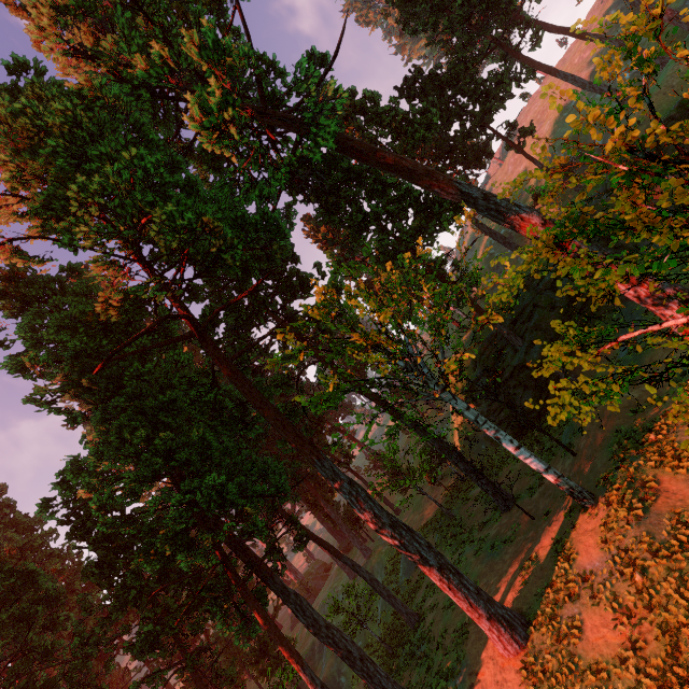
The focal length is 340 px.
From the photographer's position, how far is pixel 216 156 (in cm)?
2603

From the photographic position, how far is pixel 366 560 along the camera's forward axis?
37.3 meters

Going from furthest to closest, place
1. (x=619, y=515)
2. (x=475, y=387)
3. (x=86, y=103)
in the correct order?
1. (x=475, y=387)
2. (x=86, y=103)
3. (x=619, y=515)

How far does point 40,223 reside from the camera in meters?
16.5

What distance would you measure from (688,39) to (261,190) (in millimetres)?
36481

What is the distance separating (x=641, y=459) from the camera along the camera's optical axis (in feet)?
47.7

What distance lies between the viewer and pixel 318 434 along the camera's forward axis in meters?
42.1

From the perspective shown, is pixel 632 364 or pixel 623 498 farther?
pixel 632 364

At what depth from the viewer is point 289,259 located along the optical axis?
29844 millimetres

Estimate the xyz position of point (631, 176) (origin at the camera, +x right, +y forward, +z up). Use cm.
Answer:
(422, 507, 248)

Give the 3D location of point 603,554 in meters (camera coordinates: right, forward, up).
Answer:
(9.68, 12.88, -7.87)

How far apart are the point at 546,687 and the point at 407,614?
11.9 metres

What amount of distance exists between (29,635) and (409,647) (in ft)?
78.3

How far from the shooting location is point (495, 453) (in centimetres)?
3081

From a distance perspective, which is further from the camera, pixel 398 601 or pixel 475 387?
pixel 475 387

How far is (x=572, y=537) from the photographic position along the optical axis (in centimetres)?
1485

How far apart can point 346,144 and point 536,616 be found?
946 inches

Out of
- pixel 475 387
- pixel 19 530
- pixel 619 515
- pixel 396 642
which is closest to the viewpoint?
pixel 619 515

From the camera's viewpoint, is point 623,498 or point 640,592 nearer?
point 640,592

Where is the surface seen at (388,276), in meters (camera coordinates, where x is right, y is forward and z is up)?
(2.31, 18.27, 3.62)

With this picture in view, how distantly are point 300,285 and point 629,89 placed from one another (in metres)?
24.2

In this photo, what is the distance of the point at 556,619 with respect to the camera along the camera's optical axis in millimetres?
12898

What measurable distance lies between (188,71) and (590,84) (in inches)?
1331
